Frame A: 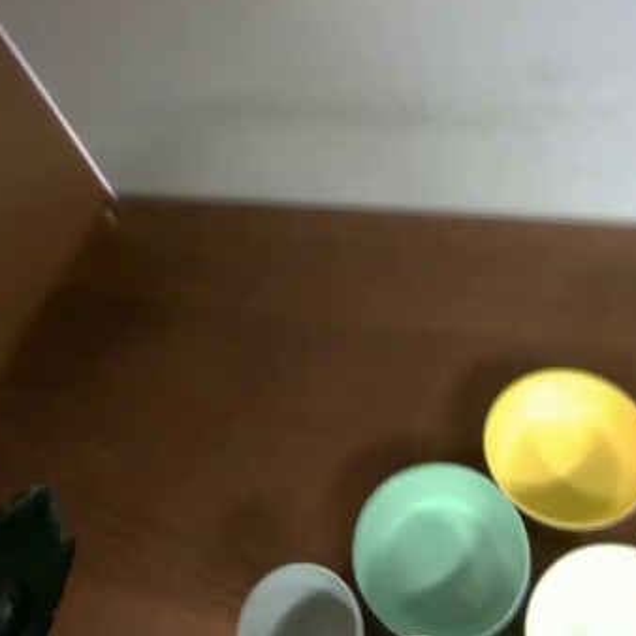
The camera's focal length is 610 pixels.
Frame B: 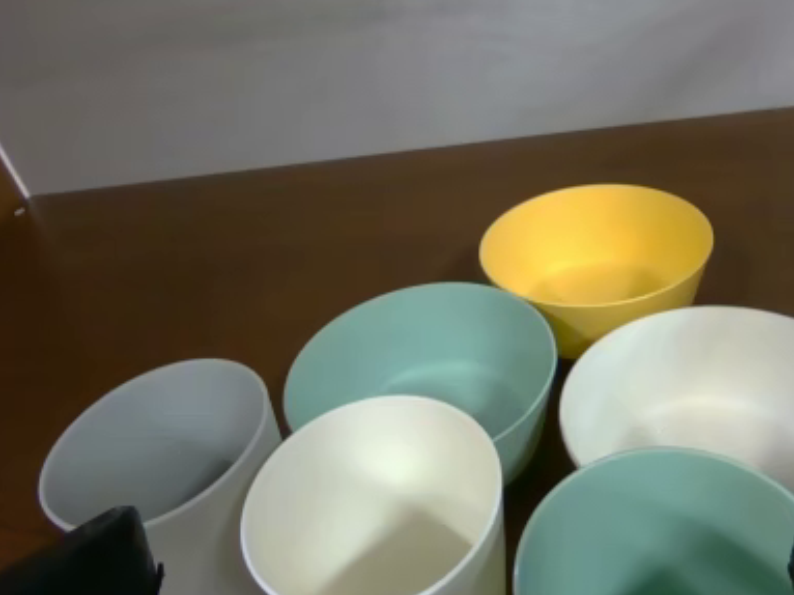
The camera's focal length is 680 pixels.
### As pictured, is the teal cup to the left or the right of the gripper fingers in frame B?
right

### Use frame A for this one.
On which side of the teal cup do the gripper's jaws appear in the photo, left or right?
left

